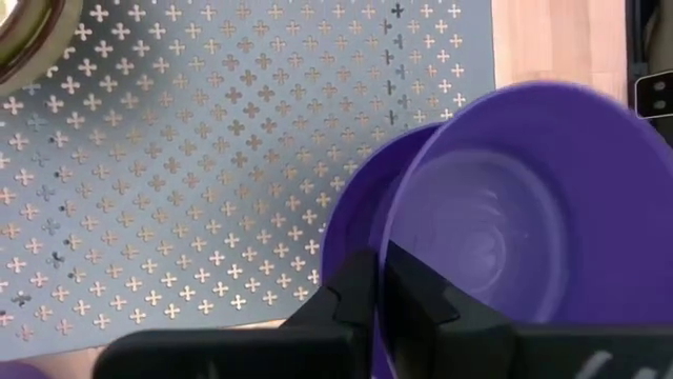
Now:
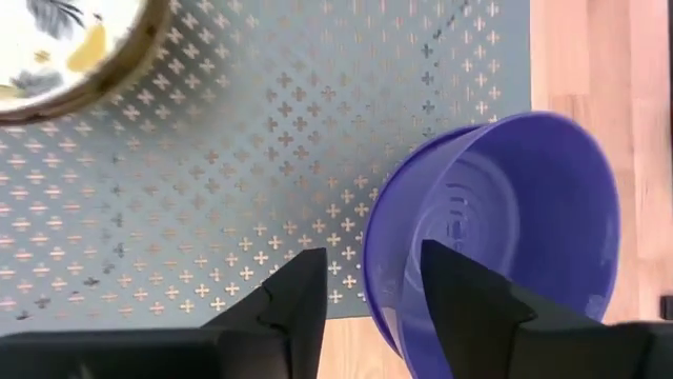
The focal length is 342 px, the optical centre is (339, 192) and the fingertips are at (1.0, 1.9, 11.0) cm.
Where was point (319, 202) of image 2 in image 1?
[276, 195]
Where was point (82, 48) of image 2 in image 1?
out of view
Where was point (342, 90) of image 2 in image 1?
[295, 71]
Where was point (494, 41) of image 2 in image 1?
[455, 15]
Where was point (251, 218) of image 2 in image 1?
[204, 216]
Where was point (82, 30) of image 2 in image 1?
out of view
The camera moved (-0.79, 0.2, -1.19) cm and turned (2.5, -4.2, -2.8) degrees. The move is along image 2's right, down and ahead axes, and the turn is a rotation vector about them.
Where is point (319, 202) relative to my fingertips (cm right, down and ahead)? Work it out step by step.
Same point in image 1: (276, 195)
Lens distortion: small
With the camera's turn undone = (276, 195) rotated by (-2.5, 4.2, 2.8) degrees = (301, 207)
Parallax in x = 301 - 319 = -18 px
Pixels from centre = 301 - 339 = -38 px
Depth = (focal length · move right - pixels from centre · move ahead) / parallax = (342 · (-0.79) - (-38) · (-1.19)) / (-18) = (-270.18 - 45.22) / (-18) = -315.4 / (-18) = 17.5 cm
Right of the camera = (x - centre x) · depth / focal length = (319 - 339) · 17.5 / 342 = -1.0 cm
Down from the camera = (y - centre y) · depth / focal length = (202 - 192) · 17.5 / 342 = 0.5 cm
From the fingertips = (right, down, depth) - fingertips = (-1.0, 0.5, 17.5) - (1.0, 1.9, 11.0) = (-2.0, -1.4, 6.5) cm
Is that point where the fingertips would close? no
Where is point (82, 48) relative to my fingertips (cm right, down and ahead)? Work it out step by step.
Same point in image 1: out of view, so can't triangulate
Estimated depth ≈ 14.9 cm
Right of the camera ≈ -11.4 cm
Down from the camera ≈ -6.4 cm
From the fingertips = (right, down, depth) - fingertips = (-11.4, -6.4, 14.9) - (1.0, 1.9, 11.0) = (-12.4, -8.3, 3.9) cm
Is that point where the fingertips would close? no
